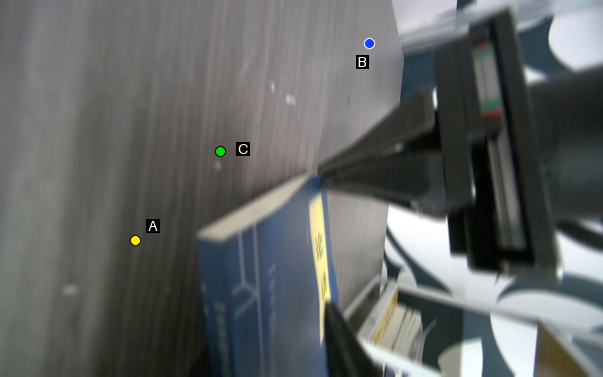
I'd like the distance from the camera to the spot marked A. The spot marked A has a depth from the camera of 6.9 centimetres.
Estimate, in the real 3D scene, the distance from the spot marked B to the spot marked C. The estimated distance from the spot marked C to the spot marked B is 25.6 centimetres.
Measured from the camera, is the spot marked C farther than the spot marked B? No
